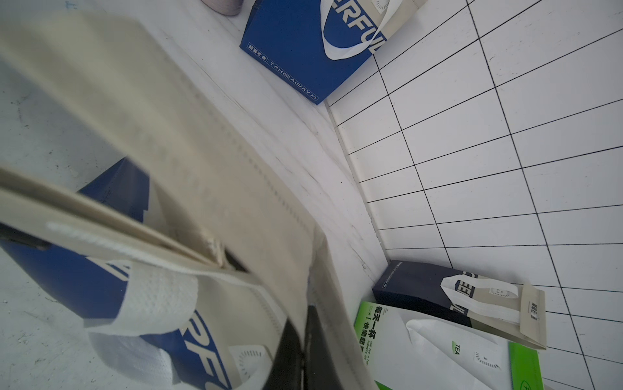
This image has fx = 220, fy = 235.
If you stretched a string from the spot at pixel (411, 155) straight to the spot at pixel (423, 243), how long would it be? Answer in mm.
208
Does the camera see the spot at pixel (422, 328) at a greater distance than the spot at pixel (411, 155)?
Nope
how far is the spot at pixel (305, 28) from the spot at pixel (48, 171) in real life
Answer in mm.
390
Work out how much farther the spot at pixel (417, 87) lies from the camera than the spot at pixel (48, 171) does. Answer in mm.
201
